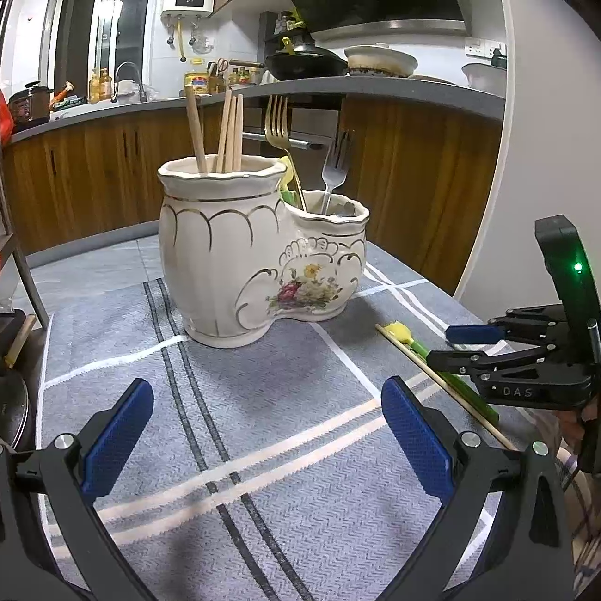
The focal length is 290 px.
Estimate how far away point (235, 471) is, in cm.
14.2
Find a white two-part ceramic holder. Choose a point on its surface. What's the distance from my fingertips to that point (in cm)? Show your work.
Where the fingertips would meet: pixel (264, 377), depth ≈ 13.1 cm
White two-part ceramic holder: pixel (254, 259), depth ≈ 17.1 cm
Forward = object depth - fingertip depth = 17.1 - 13.1 = 4.0 cm
Right of the fingertips ≈ -0.6 cm
Down from the fingertips ≈ -6.1 cm
Total distance = √(forward² + right² + down²) = √(4.0² + (-0.6)² + (-6.1)²) = 7.3 cm
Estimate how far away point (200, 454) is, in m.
0.148
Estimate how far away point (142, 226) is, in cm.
149.9
